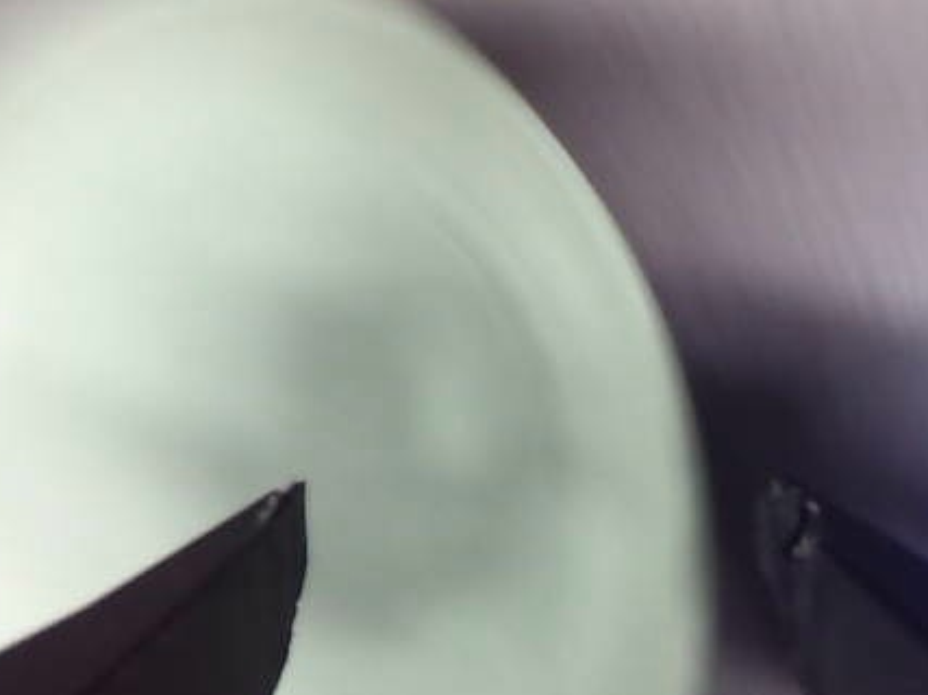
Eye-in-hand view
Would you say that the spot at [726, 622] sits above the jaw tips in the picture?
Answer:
no
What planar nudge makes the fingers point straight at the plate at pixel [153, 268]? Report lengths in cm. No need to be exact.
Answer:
left by 8, up by 1
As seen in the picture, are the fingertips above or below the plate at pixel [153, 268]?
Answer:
below
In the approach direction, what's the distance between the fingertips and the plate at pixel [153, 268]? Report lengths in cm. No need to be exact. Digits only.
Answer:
8
